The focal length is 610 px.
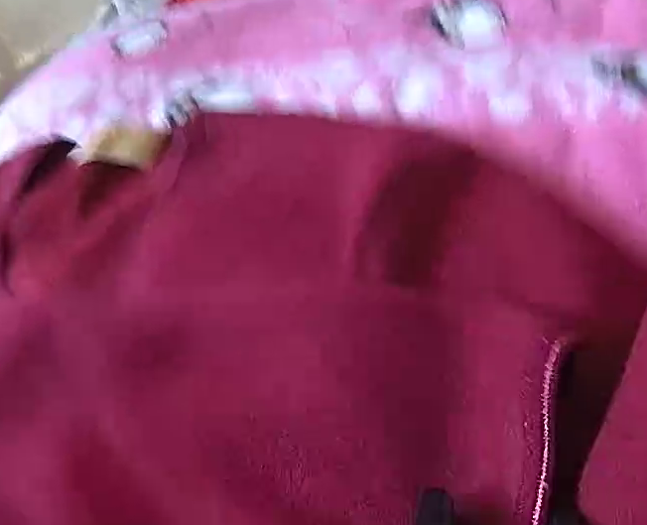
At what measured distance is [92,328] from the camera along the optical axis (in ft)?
0.66

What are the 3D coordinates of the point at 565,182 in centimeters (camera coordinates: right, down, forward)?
(6.9, -2.5, 16.7)

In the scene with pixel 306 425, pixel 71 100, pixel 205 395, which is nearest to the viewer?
pixel 306 425

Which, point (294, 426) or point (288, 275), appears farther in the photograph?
point (288, 275)

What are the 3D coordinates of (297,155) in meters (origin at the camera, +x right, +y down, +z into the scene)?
(-0.010, -0.036, 0.204)

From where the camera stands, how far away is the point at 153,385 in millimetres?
177

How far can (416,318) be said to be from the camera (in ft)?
0.46

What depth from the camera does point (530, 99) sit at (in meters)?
0.19

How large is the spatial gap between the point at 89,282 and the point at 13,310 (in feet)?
0.13

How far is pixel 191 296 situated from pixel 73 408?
5.6 centimetres

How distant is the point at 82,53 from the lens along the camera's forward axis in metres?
0.37

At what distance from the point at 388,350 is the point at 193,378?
0.06 m

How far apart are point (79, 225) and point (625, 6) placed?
0.25m

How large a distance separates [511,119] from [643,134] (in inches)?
1.70

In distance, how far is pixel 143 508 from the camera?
16.0cm

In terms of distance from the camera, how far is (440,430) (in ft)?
0.41

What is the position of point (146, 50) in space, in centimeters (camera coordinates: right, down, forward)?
(-10.7, -12.3, 33.2)

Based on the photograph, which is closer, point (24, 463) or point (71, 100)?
point (24, 463)

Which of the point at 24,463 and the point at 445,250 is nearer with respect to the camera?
the point at 445,250

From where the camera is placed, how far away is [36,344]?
209 millimetres

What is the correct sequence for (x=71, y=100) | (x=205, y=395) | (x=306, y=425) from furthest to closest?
1. (x=71, y=100)
2. (x=205, y=395)
3. (x=306, y=425)

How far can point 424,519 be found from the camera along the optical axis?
0.10m

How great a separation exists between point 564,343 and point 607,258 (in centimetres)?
3.8
